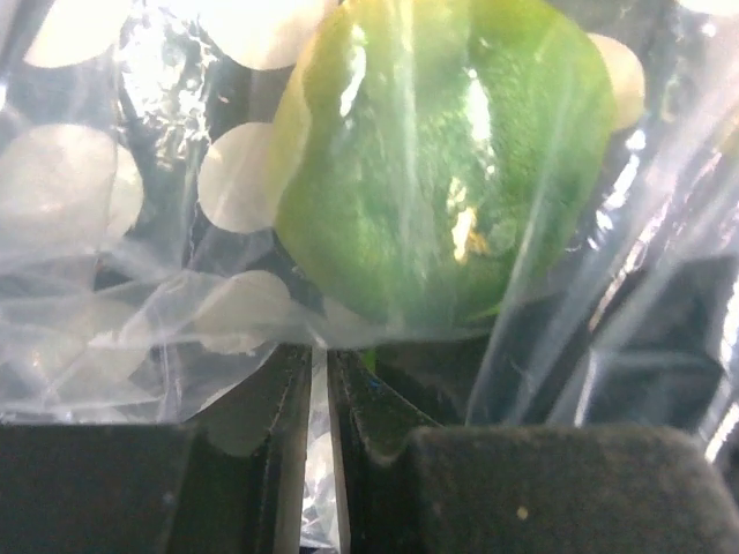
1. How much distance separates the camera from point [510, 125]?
Looks like 108 mm.
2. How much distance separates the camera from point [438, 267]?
Looks like 119 mm.
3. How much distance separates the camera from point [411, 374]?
Looks like 128 mm.
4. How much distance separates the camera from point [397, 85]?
Looks like 103 mm.
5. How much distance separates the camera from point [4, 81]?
Looks like 87 mm.
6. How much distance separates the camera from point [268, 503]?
Looks like 62 mm.
